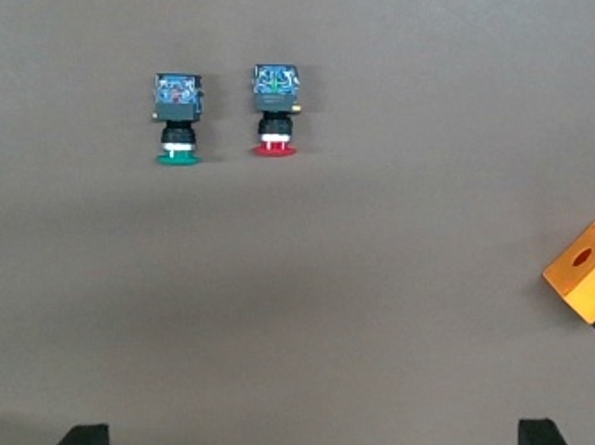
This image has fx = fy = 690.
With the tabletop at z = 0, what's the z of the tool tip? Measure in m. 0.48
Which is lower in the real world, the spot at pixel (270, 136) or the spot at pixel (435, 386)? spot at pixel (435, 386)
